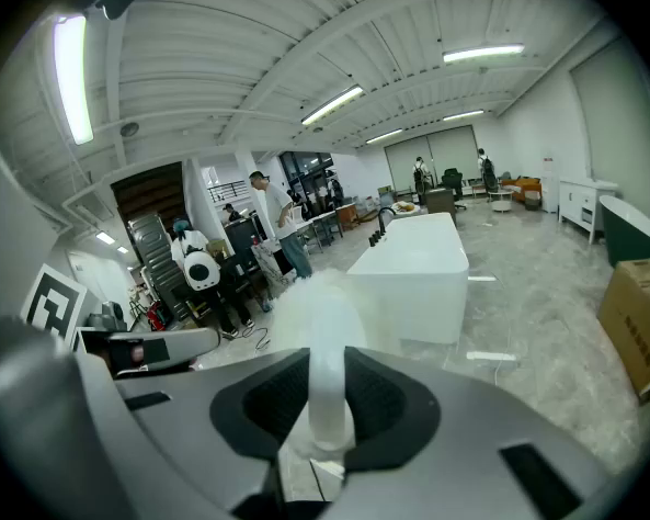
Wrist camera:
the bathtub seen at (418, 272) z-depth	2.8 ft
nearer of the point at (363, 228) and the point at (241, 187)	The point at (363, 228)
depth reading for the point at (196, 305)	6.2 ft
lens-to-point at (445, 178) distance	10.5 ft
estimated depth of the point at (254, 306)	7.9 ft
the point at (205, 321) depth estimate	7.0 ft
Euclidean the point at (241, 187)–the bathtub seen at (418, 272)	28.7 ft
